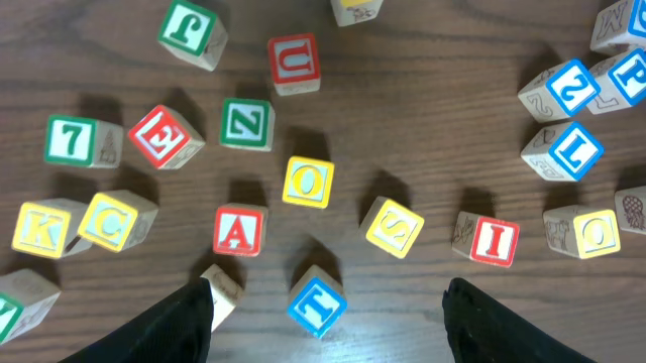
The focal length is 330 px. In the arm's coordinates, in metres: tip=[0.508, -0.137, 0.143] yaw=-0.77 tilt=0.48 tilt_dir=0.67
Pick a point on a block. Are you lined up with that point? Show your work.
Block: at (317, 308)
Going straight down, the gripper lands at: (311, 230)
Offset right in the image ≈ 0.004 m
Offset up in the image ≈ -0.047 m
Image right, in the arm's axes = (cos(yaw), sin(yaw)) = (cos(-0.77), sin(-0.77)) = (0.718, -0.696)
Image up, in the arm's axes = (-sin(yaw), cos(yaw)) = (0.696, 0.718)
Move = offset right * image right + offset up * image up = 0.004 * (0.718, -0.696) + (-0.047) * (0.696, 0.718) = (-0.030, -0.037) m
Goal = tip + move = (0.508, -0.137) + (-0.030, -0.037) = (0.478, -0.174) m
Distance to move = sqrt((-0.030)^2 + (-0.037)^2) = 0.048 m
Lined up (within 0.02 m)? 0.048 >= 0.02, so no
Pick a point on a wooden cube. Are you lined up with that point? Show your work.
Wooden cube: at (115, 226)
Going straight down, the gripper lands at: (311, 230)
Offset right in the image ≈ -0.124 m
Offset up in the image ≈ 0.005 m
Image right, in the arm's axes = (cos(yaw), sin(yaw)) = (cos(-0.77), sin(-0.77)) = (0.718, -0.696)
Image up, in the arm's axes = (-sin(yaw), cos(yaw)) = (0.696, 0.718)
Move = offset right * image right + offset up * image up = -0.124 * (0.718, -0.696) + 0.005 * (0.696, 0.718) = (-0.086, 0.090) m
Goal = tip + move = (0.508, -0.137) + (-0.086, 0.090) = (0.422, -0.047) m
Distance to move = sqrt((-0.086)^2 + 0.090^2) = 0.124 m
Lined up (within 0.02 m)? 0.124 >= 0.02, so no
